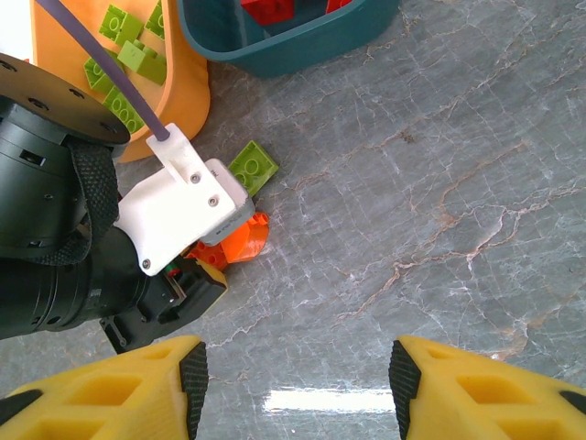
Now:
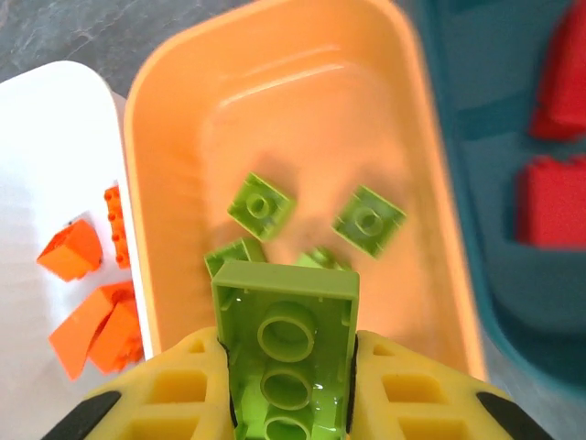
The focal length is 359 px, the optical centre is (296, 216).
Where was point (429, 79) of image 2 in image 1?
out of view
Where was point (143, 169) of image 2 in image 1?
out of view
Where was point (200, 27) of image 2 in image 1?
out of view
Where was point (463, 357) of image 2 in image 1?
[176, 53]
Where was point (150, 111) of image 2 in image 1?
out of view
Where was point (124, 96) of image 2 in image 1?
out of view
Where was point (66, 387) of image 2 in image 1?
hidden
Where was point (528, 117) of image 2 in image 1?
out of view
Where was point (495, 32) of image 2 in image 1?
out of view
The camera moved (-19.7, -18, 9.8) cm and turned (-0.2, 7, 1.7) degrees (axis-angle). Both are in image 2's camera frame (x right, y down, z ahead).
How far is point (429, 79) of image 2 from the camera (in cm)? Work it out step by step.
Match in image 1: out of view, so can't triangulate
Depth by eye: about 15.7 cm
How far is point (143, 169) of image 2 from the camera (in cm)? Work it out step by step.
Match in image 1: out of view, so can't triangulate
Depth by eye: about 20.9 cm
